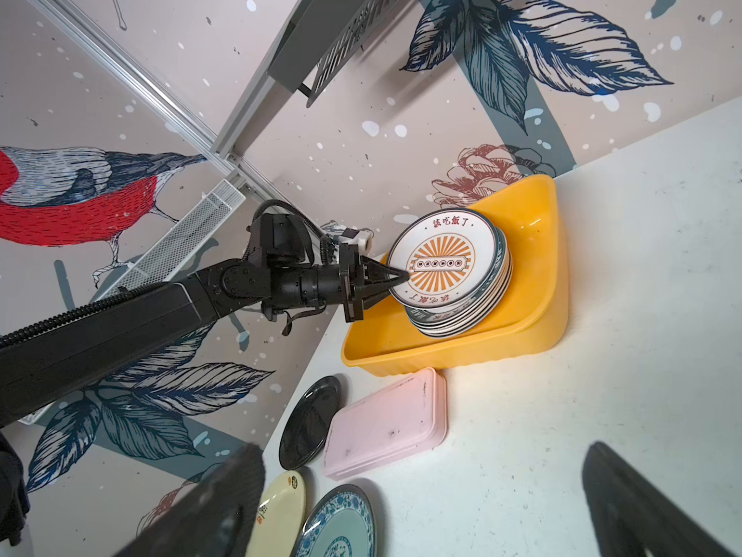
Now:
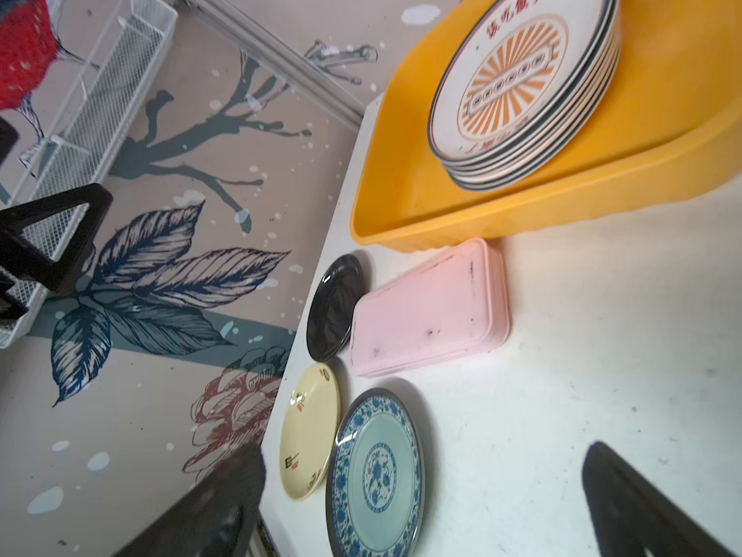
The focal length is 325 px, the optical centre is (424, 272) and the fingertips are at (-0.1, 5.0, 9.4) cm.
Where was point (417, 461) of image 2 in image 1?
[371, 544]
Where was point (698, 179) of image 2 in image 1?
[542, 342]
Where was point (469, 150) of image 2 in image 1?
[419, 300]
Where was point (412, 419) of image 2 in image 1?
[371, 507]
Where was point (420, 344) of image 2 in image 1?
[384, 443]
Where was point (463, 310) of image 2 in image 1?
[417, 415]
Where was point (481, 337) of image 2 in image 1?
[427, 433]
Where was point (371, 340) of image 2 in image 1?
[344, 443]
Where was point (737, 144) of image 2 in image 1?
[546, 327]
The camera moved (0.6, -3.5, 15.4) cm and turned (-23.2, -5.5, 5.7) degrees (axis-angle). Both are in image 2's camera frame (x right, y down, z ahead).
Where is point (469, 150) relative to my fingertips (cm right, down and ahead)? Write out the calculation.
Same point in image 1: (419, 300)
Lens distortion: small, but non-square pixels can throw off triangulation
Depth: about 28.5 cm
Right of the camera: about 4.0 cm
Down from the camera: about -10.1 cm
Offset = (right, down, depth) - fingertips = (4.0, -10.1, 28.5) - (-0.1, 5.0, 9.4) = (4.1, -15.1, 19.1) cm
Between the fingers? no
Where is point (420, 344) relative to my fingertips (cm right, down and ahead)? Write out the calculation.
Same point in image 1: (384, 443)
Lens distortion: small, but non-square pixels can throw off triangulation
Depth: about 28.7 cm
Right of the camera: about -0.3 cm
Down from the camera: about 6.0 cm
Offset = (right, down, depth) - fingertips = (-0.3, 6.0, 28.7) - (-0.1, 5.0, 9.4) = (-0.2, 1.0, 19.3) cm
Between the fingers? no
